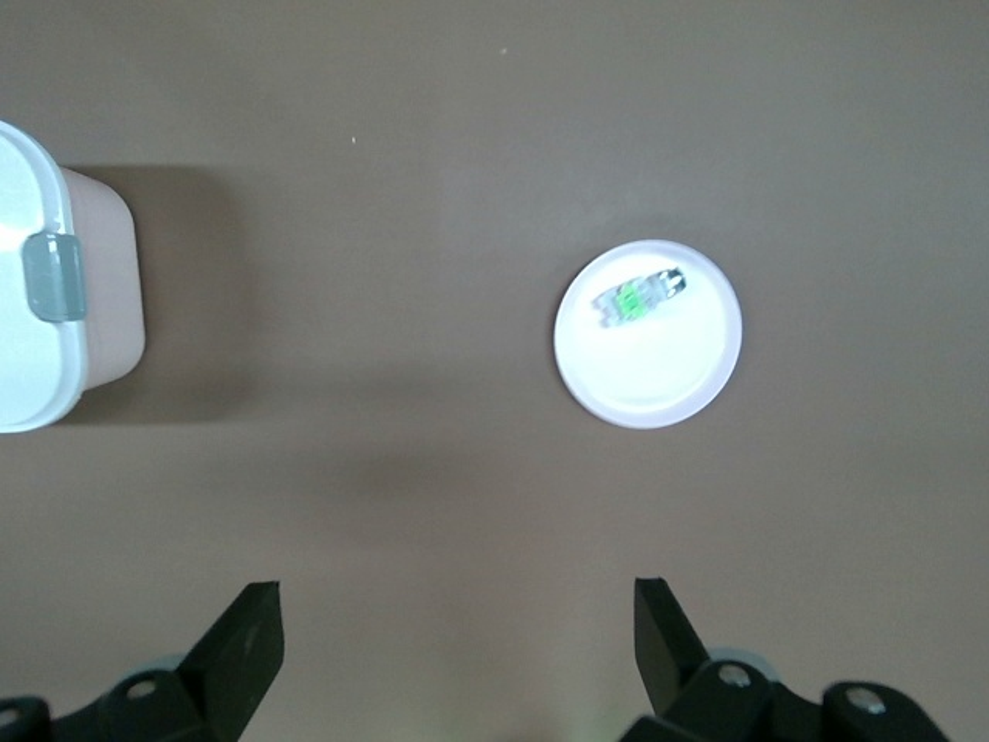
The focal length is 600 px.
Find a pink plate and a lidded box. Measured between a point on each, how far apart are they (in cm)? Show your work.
Pink plate: pixel (648, 388), depth ≈ 61.0 cm
Lidded box: pixel (39, 280), depth ≈ 44.1 cm
Offset across the image ≈ 50.2 cm
Depth offset = 61.0 − 44.1 = 16.9 cm
Total distance = √(offset across the image² + depth offset²) = √(50.2² + 16.9²) = 53.0 cm
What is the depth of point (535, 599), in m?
0.648
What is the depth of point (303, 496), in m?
0.631
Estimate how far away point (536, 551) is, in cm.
64.0
